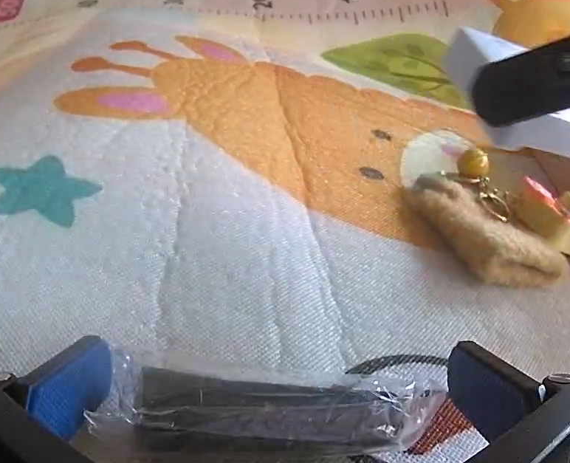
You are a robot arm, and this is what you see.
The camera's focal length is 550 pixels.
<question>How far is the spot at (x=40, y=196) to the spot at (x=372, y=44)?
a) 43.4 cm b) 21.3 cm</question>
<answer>a</answer>
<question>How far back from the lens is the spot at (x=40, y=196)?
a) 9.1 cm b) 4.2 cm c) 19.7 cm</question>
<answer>c</answer>
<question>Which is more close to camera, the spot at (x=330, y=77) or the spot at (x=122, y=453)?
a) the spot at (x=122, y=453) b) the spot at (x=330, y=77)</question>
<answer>a</answer>
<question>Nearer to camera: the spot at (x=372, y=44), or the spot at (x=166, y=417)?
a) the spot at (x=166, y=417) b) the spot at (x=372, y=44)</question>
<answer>a</answer>
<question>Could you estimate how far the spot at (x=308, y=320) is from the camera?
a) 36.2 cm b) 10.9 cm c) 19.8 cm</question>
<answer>c</answer>
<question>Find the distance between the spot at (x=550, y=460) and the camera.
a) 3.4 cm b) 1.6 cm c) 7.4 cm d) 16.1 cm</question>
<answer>c</answer>
